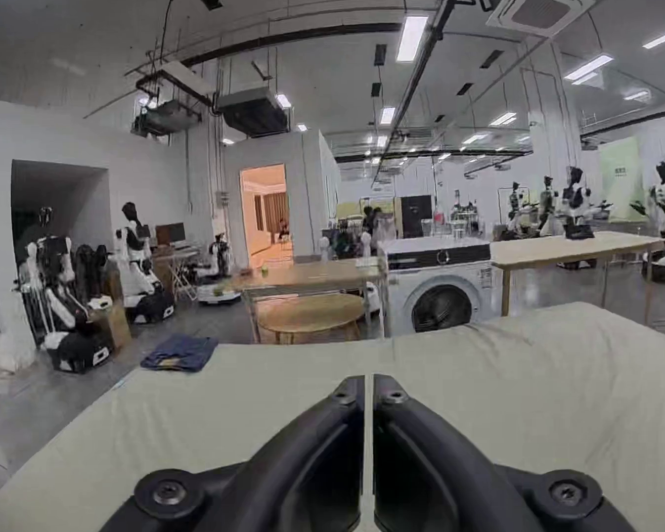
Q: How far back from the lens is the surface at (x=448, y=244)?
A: 1.41 m
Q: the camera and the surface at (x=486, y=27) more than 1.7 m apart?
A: Yep
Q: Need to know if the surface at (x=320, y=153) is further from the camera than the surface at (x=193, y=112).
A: Yep
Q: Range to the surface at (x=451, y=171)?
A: 7.48 m
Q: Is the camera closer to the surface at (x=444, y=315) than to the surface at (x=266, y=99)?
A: Yep
